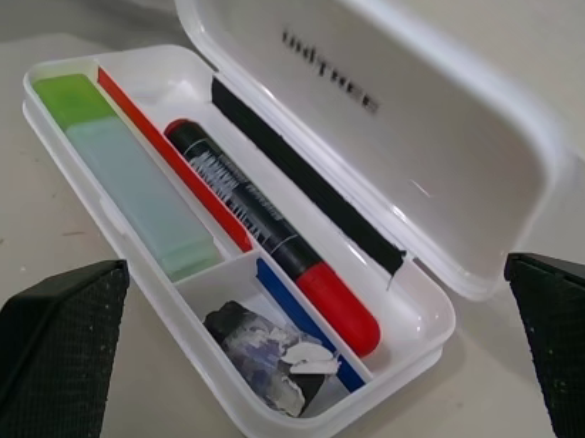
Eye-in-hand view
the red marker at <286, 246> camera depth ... 9 inches
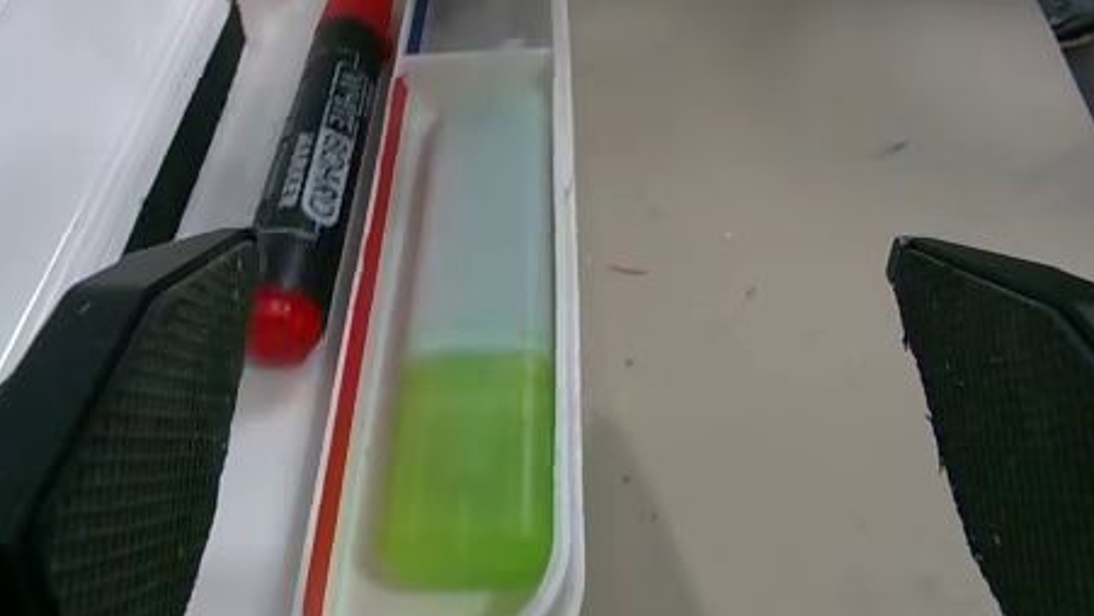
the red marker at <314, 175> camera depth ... 8 inches
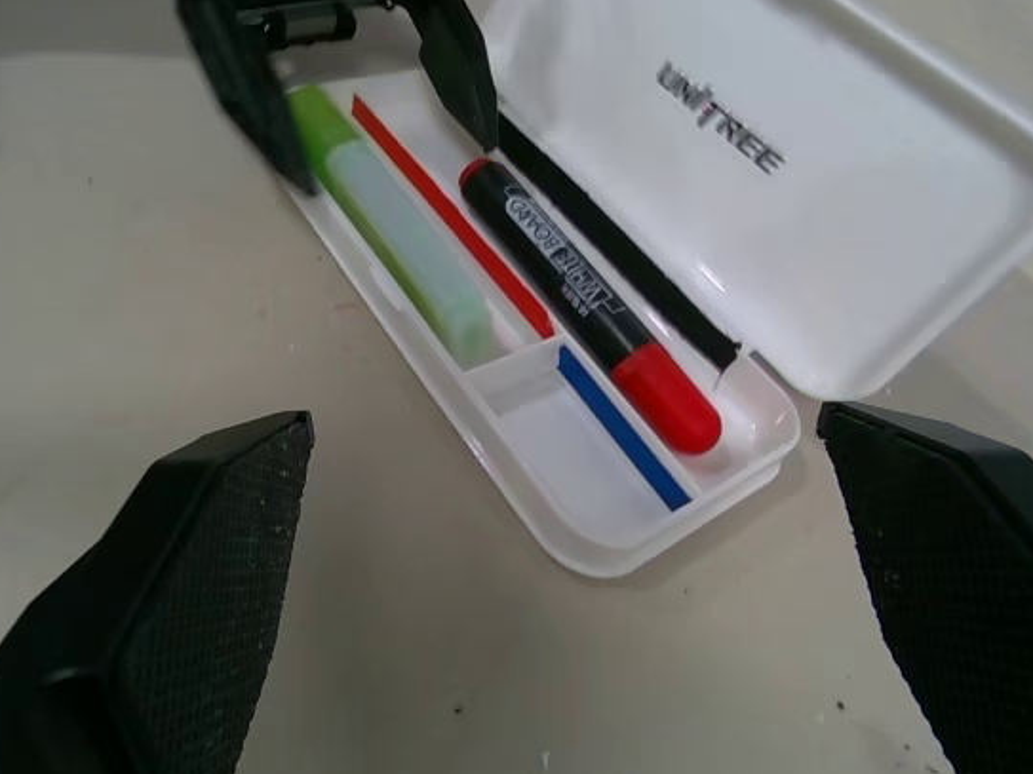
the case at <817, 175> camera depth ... 10 inches
